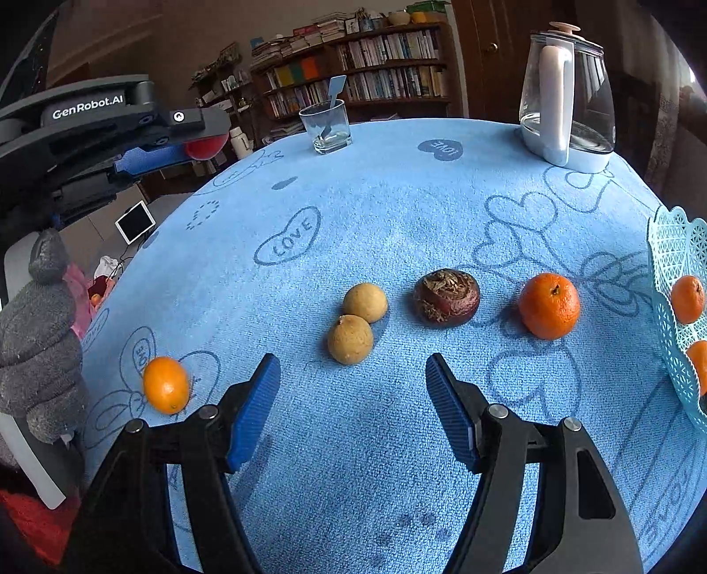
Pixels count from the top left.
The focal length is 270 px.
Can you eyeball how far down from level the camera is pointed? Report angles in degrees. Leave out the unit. 48
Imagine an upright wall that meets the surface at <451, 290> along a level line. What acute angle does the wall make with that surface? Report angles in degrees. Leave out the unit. 79
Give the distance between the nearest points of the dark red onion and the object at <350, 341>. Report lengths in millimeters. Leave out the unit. 28
